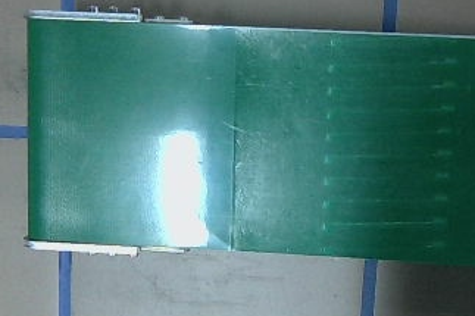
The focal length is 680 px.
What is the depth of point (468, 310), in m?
0.53
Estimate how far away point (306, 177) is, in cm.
44.5
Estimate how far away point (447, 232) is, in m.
0.44
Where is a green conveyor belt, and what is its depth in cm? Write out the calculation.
Position in the image: (443, 150)
Edges: (390, 257), (402, 34)
Size in pixels = √((402 - 390)² + (257 - 34)²) = 223 px
Physical size ≈ 14.4 cm
Distance from the camera = focal length · physical size / size in pixels = 680 · 14.4 / 223 = 43.9 cm
